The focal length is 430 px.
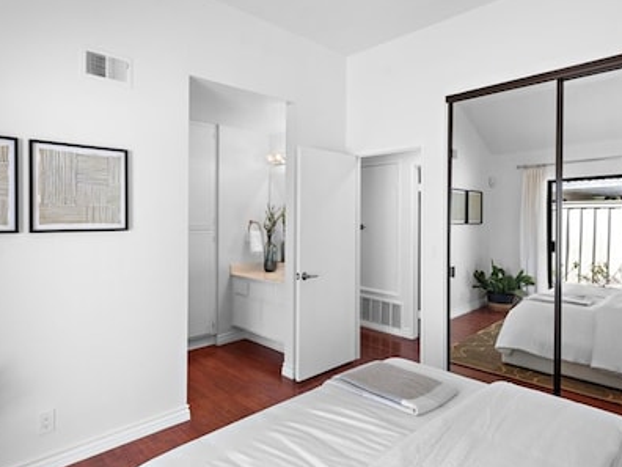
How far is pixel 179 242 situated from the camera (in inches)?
112

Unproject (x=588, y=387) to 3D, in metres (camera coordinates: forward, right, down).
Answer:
(2.70, 1.75, 0.96)

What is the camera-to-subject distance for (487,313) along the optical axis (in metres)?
3.16

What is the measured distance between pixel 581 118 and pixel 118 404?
11.1 ft

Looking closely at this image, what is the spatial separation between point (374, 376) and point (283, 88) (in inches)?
92.9

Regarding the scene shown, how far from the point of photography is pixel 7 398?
2.21 metres

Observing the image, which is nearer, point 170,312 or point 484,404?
point 484,404

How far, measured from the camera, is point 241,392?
3382 millimetres

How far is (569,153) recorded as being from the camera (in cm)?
272

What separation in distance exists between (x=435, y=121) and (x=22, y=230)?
284cm

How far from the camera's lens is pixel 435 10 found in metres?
3.05

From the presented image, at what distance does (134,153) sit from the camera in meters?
2.60

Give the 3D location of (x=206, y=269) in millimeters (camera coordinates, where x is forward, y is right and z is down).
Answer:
(4451, -1081, 367)

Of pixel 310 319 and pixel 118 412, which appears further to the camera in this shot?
pixel 310 319

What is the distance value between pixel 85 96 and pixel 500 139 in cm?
272

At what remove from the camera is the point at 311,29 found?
11.1ft

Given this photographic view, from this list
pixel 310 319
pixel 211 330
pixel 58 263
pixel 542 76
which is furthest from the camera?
pixel 211 330

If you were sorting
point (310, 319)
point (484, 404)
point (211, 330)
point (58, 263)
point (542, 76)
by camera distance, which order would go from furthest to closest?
point (211, 330) > point (310, 319) > point (542, 76) > point (58, 263) > point (484, 404)

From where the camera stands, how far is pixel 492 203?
10.3 ft

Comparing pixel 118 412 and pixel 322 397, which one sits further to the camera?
pixel 118 412

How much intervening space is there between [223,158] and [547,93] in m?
3.04

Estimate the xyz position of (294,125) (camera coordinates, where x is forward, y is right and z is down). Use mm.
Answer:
(3560, -136, -921)

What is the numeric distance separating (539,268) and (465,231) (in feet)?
1.88
